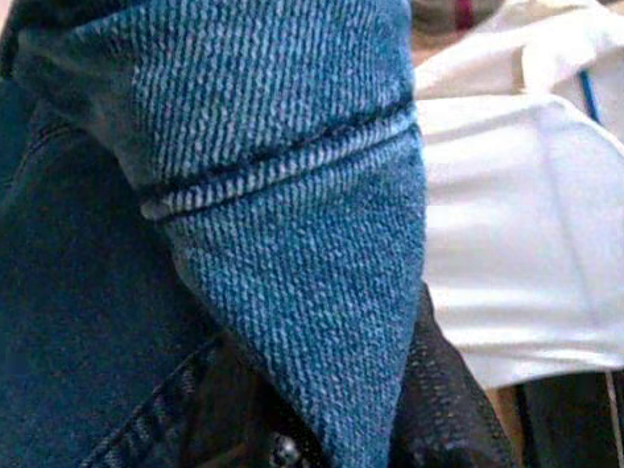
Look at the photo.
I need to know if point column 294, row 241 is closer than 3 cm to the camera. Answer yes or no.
no
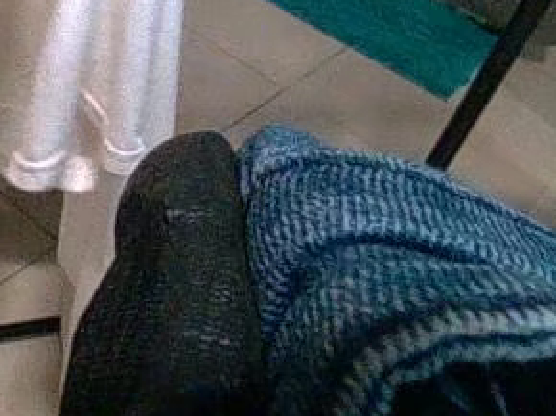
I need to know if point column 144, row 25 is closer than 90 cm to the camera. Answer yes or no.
yes
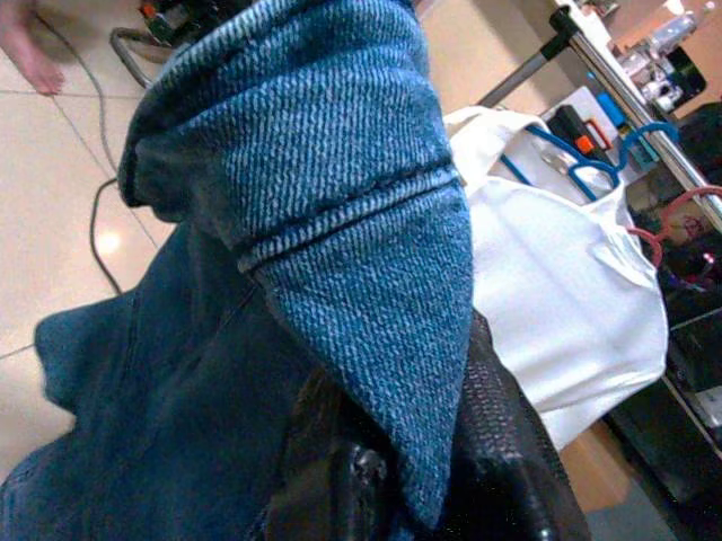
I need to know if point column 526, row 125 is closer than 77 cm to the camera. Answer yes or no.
yes
